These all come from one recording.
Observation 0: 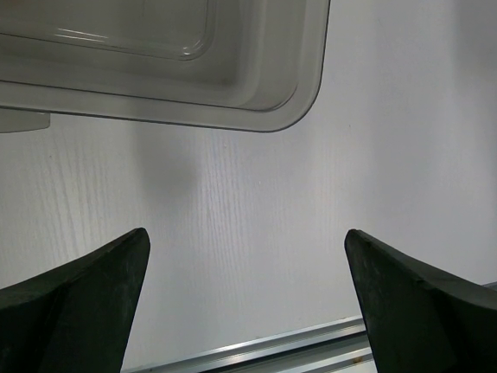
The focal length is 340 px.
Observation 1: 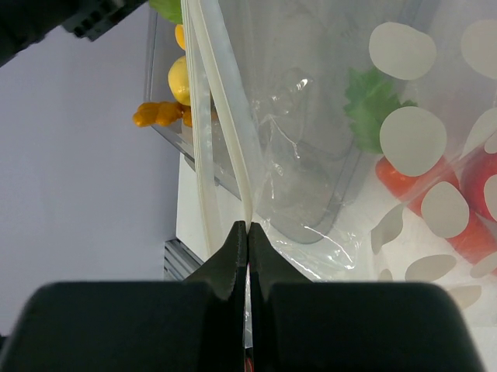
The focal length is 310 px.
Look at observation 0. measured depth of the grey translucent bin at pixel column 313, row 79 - 23.0 cm
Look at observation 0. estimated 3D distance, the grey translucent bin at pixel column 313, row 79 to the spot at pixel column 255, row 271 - 19.2 cm
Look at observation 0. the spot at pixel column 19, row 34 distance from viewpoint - 25.1 cm
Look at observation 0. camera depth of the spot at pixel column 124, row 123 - 28.2 cm
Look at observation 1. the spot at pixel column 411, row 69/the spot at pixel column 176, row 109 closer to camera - The spot at pixel column 411, row 69
